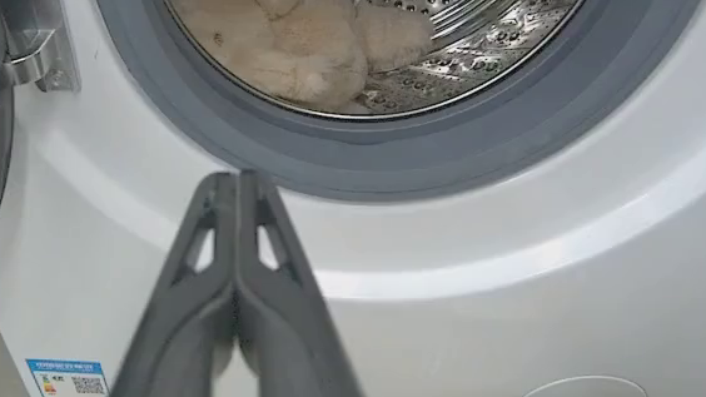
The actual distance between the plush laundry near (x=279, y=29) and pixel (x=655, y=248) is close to 33cm.
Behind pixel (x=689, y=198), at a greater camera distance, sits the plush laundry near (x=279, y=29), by 9cm.
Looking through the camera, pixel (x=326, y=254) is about 46cm away.
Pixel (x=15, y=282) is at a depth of 45cm.
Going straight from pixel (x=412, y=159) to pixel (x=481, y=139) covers 5cm.
